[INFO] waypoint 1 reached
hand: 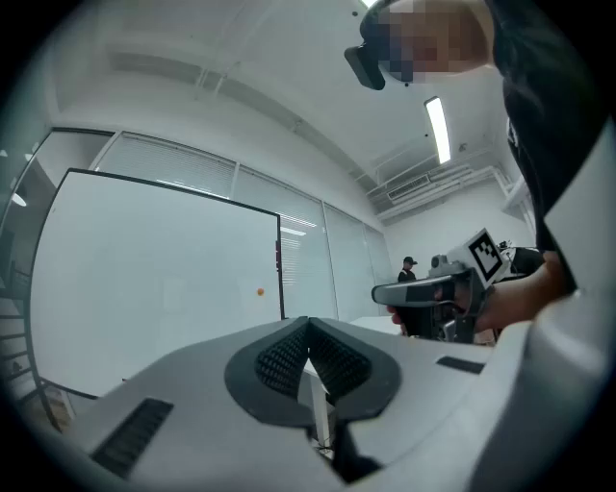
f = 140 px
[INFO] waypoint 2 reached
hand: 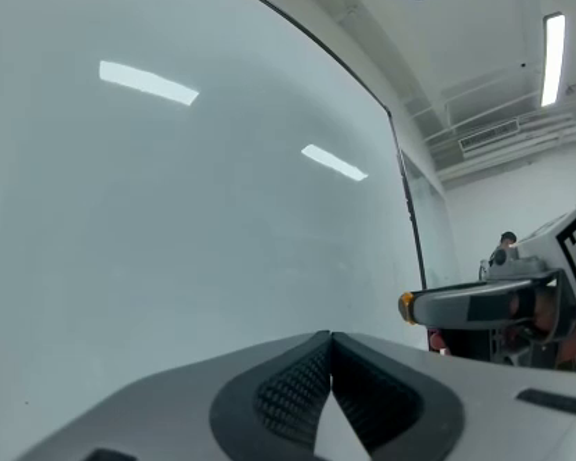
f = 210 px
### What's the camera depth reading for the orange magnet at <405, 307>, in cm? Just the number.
14.6

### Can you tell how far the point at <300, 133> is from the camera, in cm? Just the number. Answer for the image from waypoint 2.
24.4

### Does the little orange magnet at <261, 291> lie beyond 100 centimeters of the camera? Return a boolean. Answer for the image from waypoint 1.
False

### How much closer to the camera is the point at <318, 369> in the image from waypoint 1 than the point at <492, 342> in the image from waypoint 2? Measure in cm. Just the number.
4.0

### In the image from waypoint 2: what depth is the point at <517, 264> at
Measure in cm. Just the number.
12.6

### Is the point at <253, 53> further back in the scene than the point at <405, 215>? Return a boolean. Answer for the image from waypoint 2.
False

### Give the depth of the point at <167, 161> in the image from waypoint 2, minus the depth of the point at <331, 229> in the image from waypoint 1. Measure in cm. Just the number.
-174.5

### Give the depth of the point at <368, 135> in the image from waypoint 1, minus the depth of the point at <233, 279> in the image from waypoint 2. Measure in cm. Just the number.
184.5

